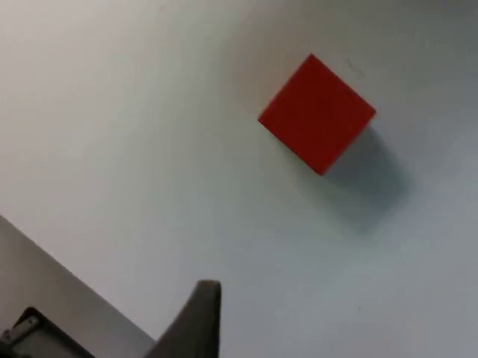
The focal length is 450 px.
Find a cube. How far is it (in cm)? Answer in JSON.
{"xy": [317, 112], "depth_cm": 25.9}
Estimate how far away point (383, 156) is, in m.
0.308
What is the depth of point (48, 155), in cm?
33.5
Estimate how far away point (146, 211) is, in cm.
33.1
